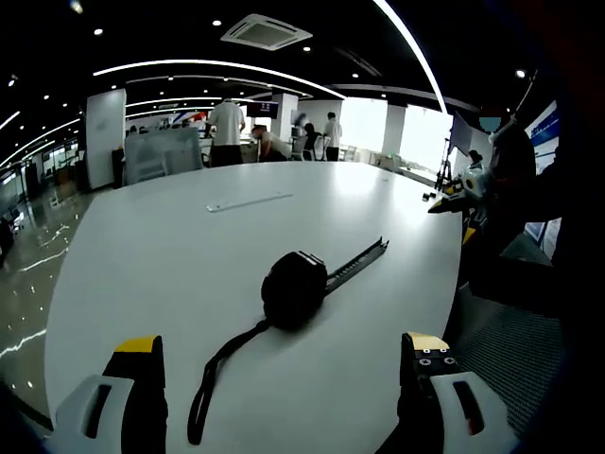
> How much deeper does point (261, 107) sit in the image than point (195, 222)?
2840 mm
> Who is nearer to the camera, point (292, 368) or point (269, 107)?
Point (292, 368)
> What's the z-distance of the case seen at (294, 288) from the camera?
214 mm
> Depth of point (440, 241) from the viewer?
494 mm
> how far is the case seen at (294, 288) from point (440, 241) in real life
531 mm
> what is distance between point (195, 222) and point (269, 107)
3834 mm
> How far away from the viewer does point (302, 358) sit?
197 mm
